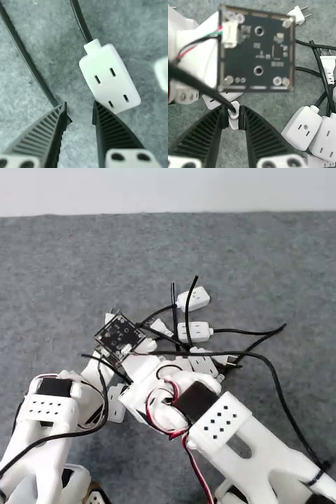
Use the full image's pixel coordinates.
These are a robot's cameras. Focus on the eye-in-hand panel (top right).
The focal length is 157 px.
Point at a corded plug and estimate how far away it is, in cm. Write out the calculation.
Position in the image: (328, 67)
Endpoints: (328, 55), (328, 84)
Apparent span = 84 − 55 = 29 px
Real span ≈ 4.0 cm
Distance from the camera = focal length × real span / apparent span = 157 × 4.0 / 29 = 21.7 cm
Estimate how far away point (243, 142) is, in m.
0.208
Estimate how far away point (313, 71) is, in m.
0.221
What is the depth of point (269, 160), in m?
0.075
